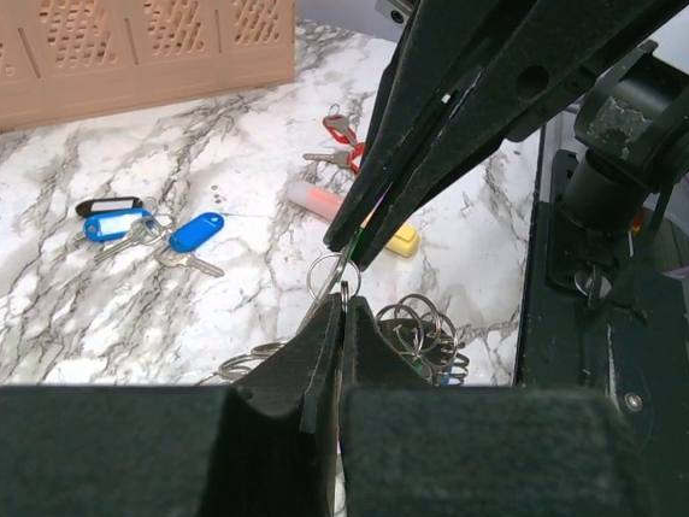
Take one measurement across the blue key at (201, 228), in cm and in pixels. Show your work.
Physical size ≈ 4.6 cm
Opposite edges: (172, 248), (220, 216)
Apparent size = sqrt((220 - 172)^2 + (248 - 216)^2) = 58 px
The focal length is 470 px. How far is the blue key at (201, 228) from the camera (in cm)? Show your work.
Depth = focal length * physical size / apparent size = 470 * 4.6 / 58 = 37.3 cm
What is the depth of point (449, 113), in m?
0.133
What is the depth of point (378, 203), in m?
0.152
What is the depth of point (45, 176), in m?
0.391
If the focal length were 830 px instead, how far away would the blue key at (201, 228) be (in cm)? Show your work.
Depth = focal length * physical size / apparent size = 830 * 4.6 / 58 = 65.8 cm
